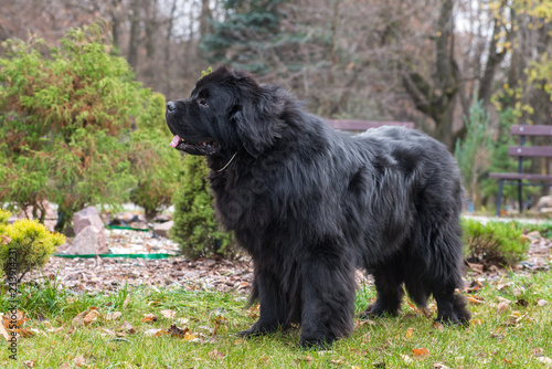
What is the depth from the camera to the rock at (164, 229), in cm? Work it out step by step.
Edge pixels: (153, 227), (172, 226)
Actual size across the line of sight: about 25.5 cm
Size in the image = sqrt((172 - 153)^2 + (227 - 226)^2) = 19 px
Focal length: about 530 px
Distance from the camera = focal length * actual size / size in the image = 530 * 25.5 / 19 = 711.3 cm
